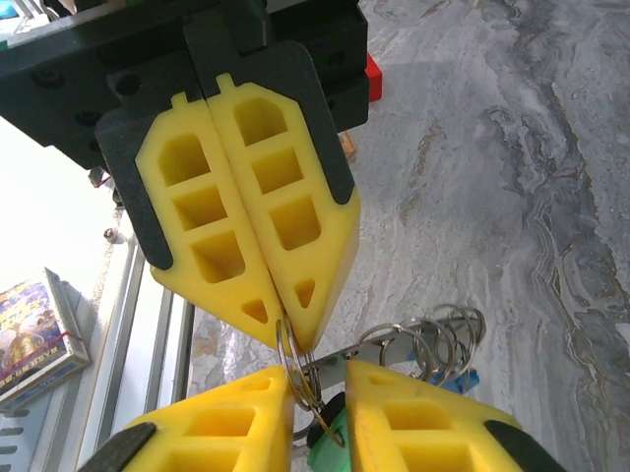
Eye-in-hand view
### What is the true 3D distance from pixel [546, 356] to pixel [7, 150]?
53.6 cm.

### Estimate how far from the lens pixel [7, 150] is.
41.1 cm.

### Pixel [67, 269] further away than pixel [91, 163]? Answer yes or no.
Yes.

### What is the distance between the camera and pixel [426, 405]?
7.1 cm.

